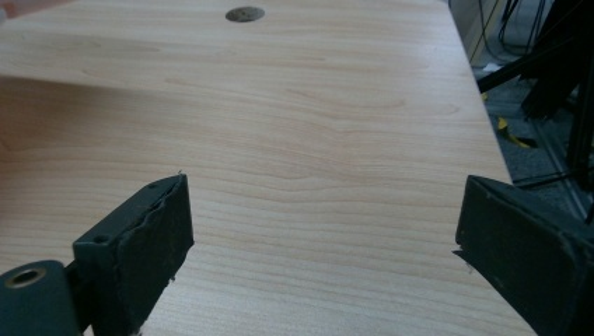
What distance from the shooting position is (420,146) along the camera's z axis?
0.228m

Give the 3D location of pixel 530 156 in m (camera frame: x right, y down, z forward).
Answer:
(0.966, -0.048, 1.248)

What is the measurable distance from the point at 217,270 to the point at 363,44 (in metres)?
0.280

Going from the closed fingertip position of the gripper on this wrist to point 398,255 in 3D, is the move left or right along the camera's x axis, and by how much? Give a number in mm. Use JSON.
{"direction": "right", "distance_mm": 49}

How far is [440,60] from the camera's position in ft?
1.003

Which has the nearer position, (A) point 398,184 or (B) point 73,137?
(A) point 398,184

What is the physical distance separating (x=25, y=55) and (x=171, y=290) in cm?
33.1

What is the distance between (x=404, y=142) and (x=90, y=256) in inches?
8.42

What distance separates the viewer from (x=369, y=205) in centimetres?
19.4

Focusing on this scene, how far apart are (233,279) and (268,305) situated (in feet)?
0.079

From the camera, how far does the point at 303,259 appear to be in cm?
17.0

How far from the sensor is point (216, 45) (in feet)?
1.095

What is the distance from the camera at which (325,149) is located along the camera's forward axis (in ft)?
0.747

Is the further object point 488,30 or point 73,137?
point 488,30

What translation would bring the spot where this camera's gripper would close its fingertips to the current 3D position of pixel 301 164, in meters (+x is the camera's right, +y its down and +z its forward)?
(-0.005, -0.009, 0.105)

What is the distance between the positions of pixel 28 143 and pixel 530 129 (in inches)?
66.91

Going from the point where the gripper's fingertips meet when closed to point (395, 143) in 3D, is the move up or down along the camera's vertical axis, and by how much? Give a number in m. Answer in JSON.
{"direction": "up", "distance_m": 0.025}

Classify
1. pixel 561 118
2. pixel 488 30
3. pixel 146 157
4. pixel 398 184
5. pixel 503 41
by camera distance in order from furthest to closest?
pixel 503 41
pixel 488 30
pixel 561 118
pixel 146 157
pixel 398 184

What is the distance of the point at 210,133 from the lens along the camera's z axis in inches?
9.46

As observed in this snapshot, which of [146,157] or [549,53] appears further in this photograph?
[549,53]

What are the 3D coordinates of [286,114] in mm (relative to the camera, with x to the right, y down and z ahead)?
(-8, -45, 256)

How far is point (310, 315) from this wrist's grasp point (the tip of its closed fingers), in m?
0.077

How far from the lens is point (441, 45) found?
1.073 feet

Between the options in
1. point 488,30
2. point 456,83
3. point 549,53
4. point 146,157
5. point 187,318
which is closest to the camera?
point 187,318

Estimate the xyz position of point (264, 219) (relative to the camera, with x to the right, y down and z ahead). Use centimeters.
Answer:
(-2.0, 3.2, 18.8)

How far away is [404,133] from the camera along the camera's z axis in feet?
0.776

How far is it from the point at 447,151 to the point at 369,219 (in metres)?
0.087
